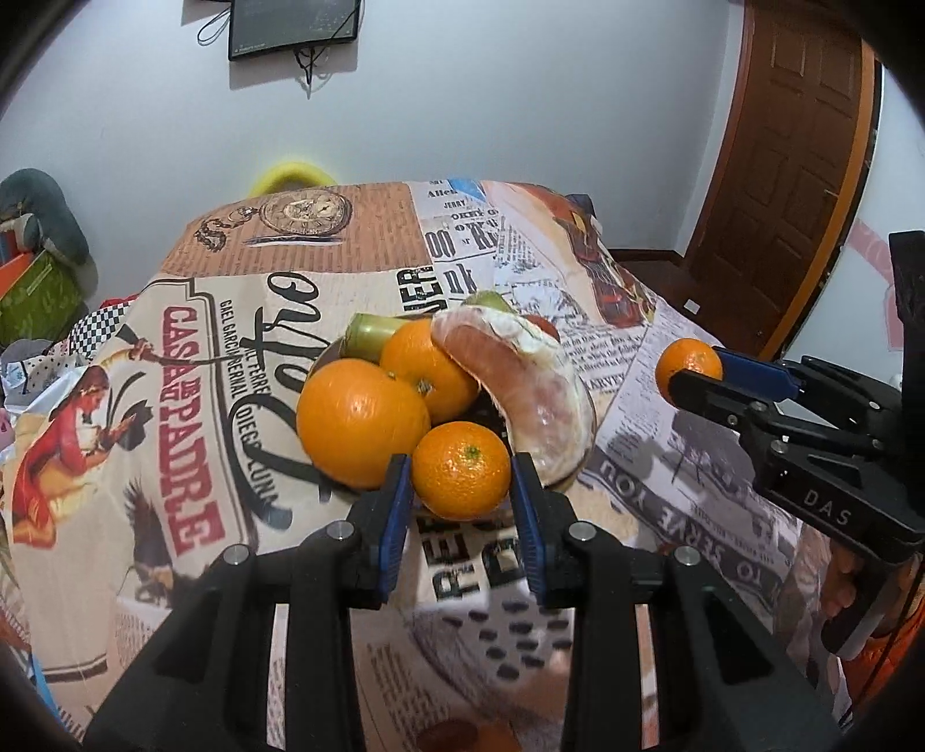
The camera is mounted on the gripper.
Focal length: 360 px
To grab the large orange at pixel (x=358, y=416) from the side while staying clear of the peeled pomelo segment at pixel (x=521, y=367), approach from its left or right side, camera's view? Left
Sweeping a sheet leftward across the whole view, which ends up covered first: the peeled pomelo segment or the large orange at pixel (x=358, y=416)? The peeled pomelo segment
